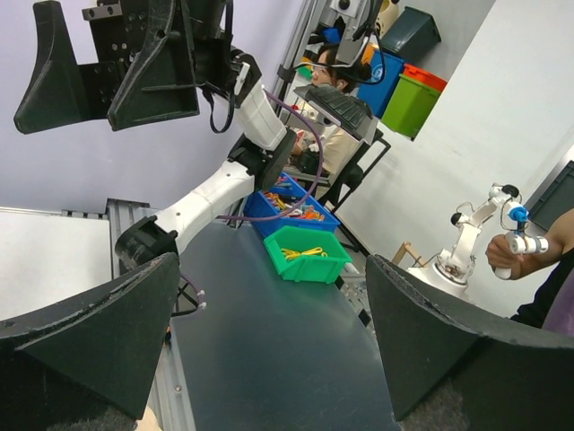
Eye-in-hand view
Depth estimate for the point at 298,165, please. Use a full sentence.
The z-distance from the camera to the point at 298,165 is 1.534 m.
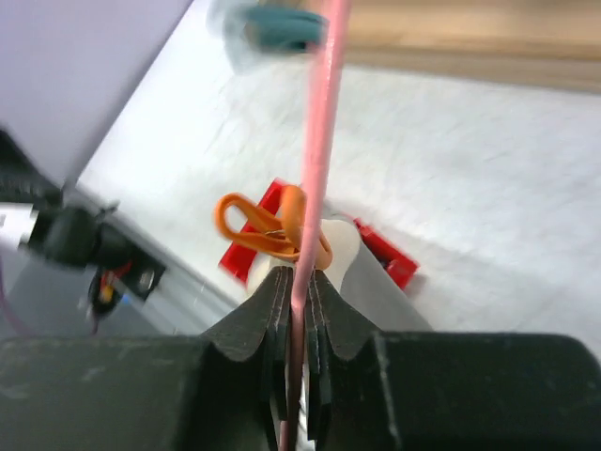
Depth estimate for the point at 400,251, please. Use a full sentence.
The z-distance from the camera to the point at 400,251 is 0.381 m.
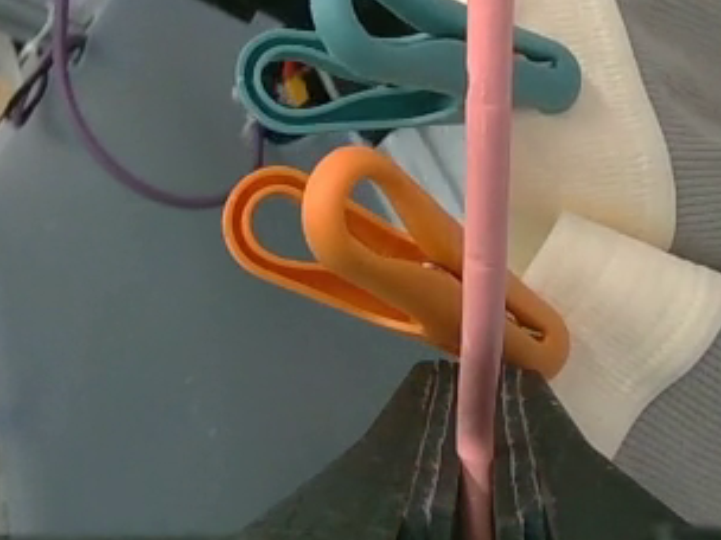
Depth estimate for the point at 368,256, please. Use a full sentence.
The z-distance from the camera to the point at 368,256 is 0.128 m.
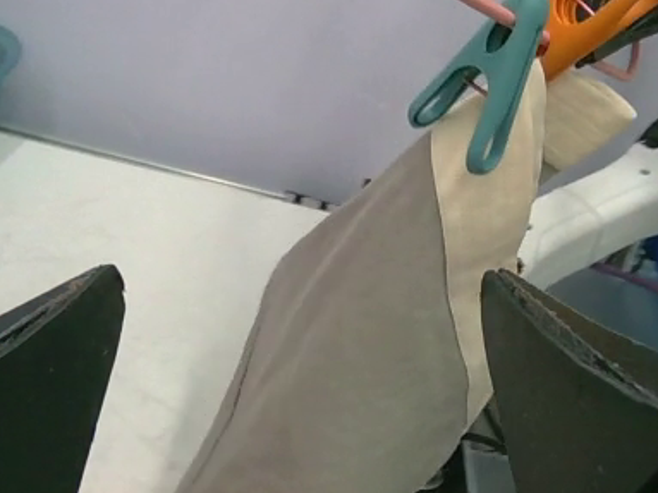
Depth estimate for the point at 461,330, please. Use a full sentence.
The z-distance from the camera to the point at 461,330 is 0.223 m.
